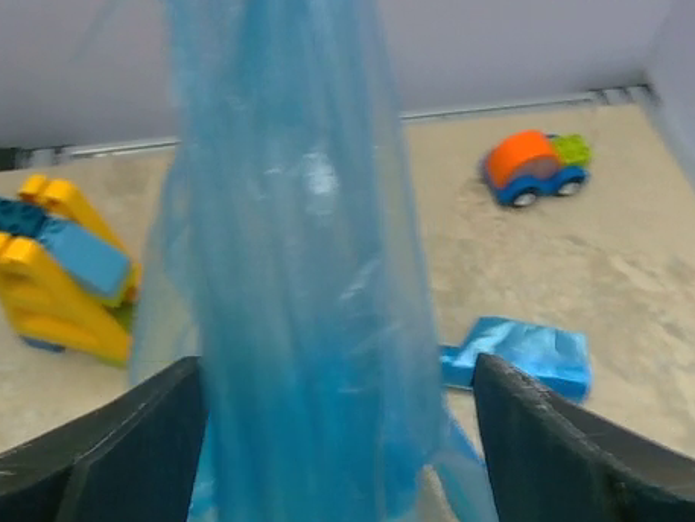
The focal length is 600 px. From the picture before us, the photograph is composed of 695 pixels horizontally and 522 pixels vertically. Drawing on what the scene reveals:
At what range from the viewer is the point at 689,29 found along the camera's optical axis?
0.640 metres

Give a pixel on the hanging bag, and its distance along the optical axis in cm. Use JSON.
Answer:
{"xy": [286, 303], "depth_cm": 14.1}

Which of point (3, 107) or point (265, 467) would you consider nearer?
point (265, 467)

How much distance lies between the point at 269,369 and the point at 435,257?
0.414 m

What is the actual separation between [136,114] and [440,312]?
383 mm

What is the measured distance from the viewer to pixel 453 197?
0.585 metres

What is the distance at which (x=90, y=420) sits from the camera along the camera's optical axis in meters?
0.097

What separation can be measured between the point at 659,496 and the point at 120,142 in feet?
2.206

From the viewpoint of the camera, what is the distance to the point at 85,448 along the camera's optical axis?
8.5 cm

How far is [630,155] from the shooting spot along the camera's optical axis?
0.626m

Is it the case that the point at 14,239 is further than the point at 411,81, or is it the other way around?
the point at 411,81

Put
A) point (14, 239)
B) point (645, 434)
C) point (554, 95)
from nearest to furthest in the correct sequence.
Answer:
point (14, 239)
point (645, 434)
point (554, 95)

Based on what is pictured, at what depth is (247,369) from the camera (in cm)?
14.1

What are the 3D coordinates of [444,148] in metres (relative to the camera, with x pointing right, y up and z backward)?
(0.100, 0.115, -0.623)

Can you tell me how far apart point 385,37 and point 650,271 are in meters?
0.343

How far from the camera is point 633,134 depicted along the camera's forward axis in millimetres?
645

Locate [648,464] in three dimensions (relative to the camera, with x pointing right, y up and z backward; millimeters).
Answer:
(41, -28, -80)

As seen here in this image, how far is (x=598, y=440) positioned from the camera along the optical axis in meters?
0.089
